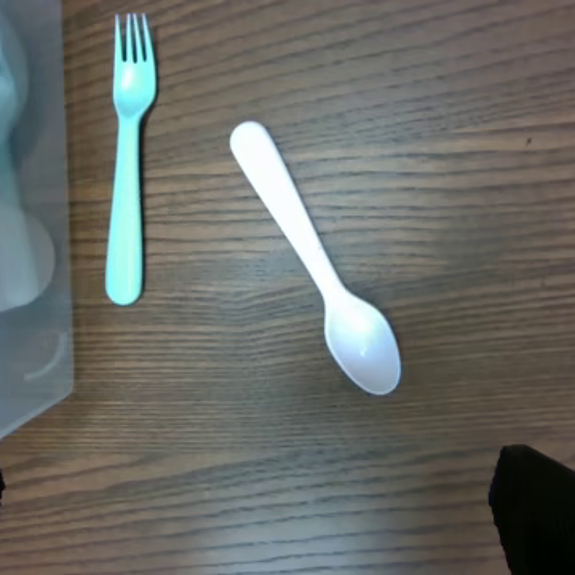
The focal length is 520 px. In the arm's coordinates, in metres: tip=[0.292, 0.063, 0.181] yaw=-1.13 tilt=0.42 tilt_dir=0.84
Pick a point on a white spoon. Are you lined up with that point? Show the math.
White spoon: at (315, 254)
Spot straight below the gripper: (300, 334)
Gap right in the image: about 0.007 m
Gap up in the image: about 0.043 m
Image right, in the arm's axes = (cos(yaw), sin(yaw)) = (cos(-1.13), sin(-1.13)) = (0.427, -0.904)
Image up, in the arm's axes = (-sin(yaw), cos(yaw)) = (0.904, 0.427)
Move = gap right * image right + gap up * image up = 0.007 * (0.427, -0.904) + 0.043 * (0.904, 0.427) = (0.042, 0.012) m
New position = tip + move = (0.292, 0.063) + (0.042, 0.012) = (0.334, 0.075) m
Distance to move = sqrt(0.042^2 + 0.012^2) = 0.044 m
Lined up (within 0.02 m)? 0.044 >= 0.02, so no
